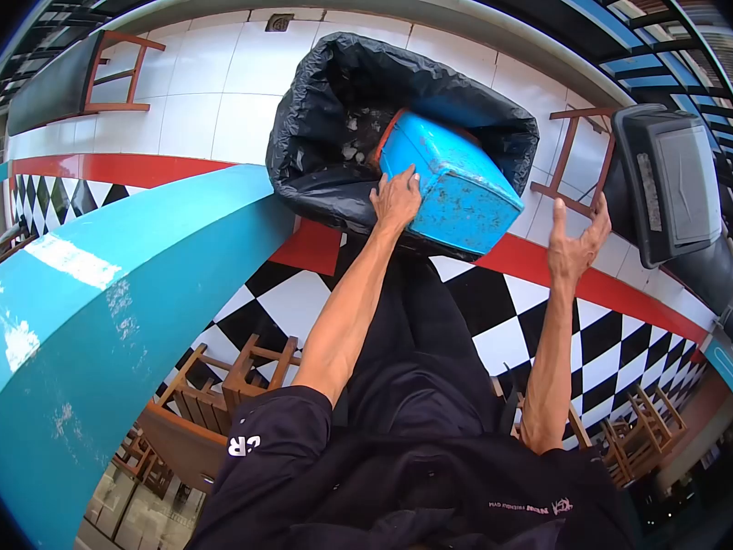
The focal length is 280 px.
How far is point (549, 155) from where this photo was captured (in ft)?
3.330

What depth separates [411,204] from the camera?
0.474 meters

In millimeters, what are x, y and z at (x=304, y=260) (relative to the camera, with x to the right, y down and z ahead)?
(-256, -58, 1138)

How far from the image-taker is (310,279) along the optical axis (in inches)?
54.49

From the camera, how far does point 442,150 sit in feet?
1.582

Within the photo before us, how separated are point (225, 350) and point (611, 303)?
8.214ft

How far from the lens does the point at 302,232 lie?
3.835 feet

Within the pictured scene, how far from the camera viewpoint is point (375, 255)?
0.413 meters

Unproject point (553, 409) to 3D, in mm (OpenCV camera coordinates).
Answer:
(273, 197, 310)

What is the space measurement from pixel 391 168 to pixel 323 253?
624mm

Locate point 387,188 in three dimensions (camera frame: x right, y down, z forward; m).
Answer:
(0.038, -0.156, 0.493)

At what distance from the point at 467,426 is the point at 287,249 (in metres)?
0.935

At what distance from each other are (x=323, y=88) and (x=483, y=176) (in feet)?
1.268

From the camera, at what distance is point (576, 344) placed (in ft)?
4.744

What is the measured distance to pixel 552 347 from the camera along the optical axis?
1.077 ft

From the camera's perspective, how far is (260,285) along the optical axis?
1.388m
